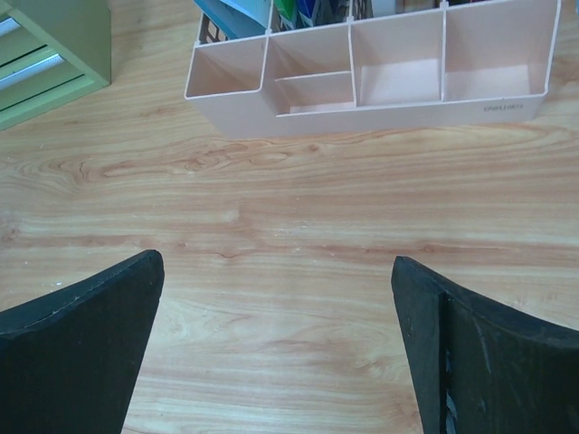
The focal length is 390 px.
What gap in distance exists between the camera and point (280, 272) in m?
0.394

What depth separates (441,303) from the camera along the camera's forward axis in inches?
3.84

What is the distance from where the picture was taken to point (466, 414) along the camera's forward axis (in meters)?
0.085

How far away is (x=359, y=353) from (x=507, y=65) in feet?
1.023

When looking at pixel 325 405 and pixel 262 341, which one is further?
pixel 262 341

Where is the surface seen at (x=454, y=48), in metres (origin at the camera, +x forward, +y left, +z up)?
(0.360, -0.155, 0.158)

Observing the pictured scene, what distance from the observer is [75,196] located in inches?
20.28

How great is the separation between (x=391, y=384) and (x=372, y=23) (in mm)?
317

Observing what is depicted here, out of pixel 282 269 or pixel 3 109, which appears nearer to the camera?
pixel 282 269

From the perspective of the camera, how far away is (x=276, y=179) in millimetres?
427

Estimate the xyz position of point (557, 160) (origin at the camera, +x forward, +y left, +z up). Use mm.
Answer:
(342, -240, 51)

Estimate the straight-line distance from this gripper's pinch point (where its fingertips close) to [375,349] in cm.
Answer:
23.5

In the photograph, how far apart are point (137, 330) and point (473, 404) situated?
9.8cm

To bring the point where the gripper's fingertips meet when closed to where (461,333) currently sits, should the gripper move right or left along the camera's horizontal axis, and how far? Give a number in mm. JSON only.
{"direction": "right", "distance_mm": 44}

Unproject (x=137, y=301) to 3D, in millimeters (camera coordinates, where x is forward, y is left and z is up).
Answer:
(125, 49, -27)

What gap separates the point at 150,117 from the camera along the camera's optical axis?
0.513 metres

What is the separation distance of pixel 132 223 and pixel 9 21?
26.6cm

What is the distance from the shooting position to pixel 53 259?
0.494m

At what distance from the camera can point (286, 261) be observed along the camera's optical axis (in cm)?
39.5

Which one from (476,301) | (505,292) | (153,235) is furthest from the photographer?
(153,235)

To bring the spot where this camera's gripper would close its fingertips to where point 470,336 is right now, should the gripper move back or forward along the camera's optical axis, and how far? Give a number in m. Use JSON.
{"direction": "back", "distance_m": 0.067}

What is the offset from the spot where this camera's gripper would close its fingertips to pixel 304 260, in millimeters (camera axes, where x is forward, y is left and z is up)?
(240, -20, -27)

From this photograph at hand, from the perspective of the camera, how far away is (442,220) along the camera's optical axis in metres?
0.359

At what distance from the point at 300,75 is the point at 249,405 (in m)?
0.321

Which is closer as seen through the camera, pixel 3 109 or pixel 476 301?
pixel 476 301

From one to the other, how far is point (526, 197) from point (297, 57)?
0.838 ft

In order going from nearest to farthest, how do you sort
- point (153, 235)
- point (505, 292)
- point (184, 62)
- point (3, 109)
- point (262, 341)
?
point (505, 292) → point (262, 341) → point (153, 235) → point (184, 62) → point (3, 109)
